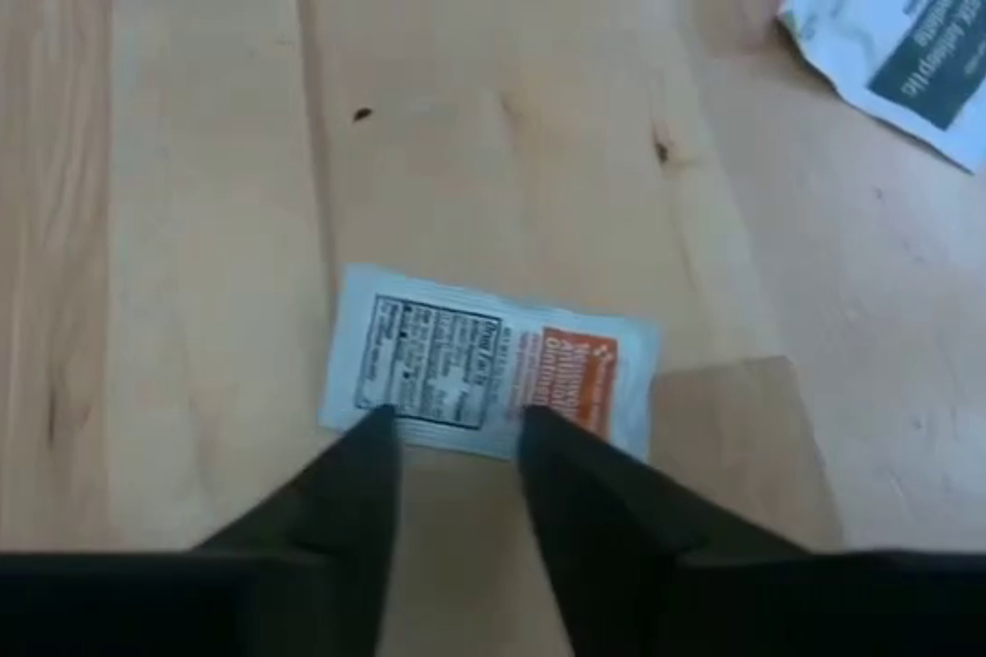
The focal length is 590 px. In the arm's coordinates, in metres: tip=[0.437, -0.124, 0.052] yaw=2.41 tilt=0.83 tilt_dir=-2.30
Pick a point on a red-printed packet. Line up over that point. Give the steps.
Red-printed packet: pixel (461, 354)
Where the gripper would land: (464, 437)
Gap right in the picture ~ -0.001 m
Gap up in the picture ~ 0.012 m
Picture right, in the arm's axes = (cos(yaw), sin(yaw)) = (cos(2.41), sin(2.41)) = (-0.744, 0.668)
Picture up, in the arm's axes = (-sin(yaw), cos(yaw)) = (-0.668, -0.744)
Move = gap right * picture right + gap up * picture up = -0.001 * (-0.744, 0.668) + 0.012 * (-0.668, -0.744) = (-0.007, -0.010) m
Target = tip + move = (0.437, -0.124) + (-0.007, -0.010) = (0.430, -0.134) m
Distance to move = sqrt((-0.007)**2 + (-0.010)**2) = 0.012 m
Lined up already (within 0.02 m)? 0.012 < 0.02, so yes
